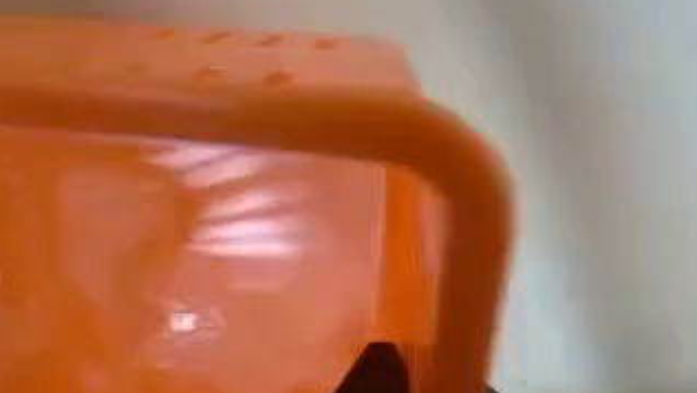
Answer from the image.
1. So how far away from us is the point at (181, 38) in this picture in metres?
0.117 meters
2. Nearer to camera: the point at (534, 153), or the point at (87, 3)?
the point at (87, 3)
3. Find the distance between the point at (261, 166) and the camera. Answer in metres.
0.145 meters
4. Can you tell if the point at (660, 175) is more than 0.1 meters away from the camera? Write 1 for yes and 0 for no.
1
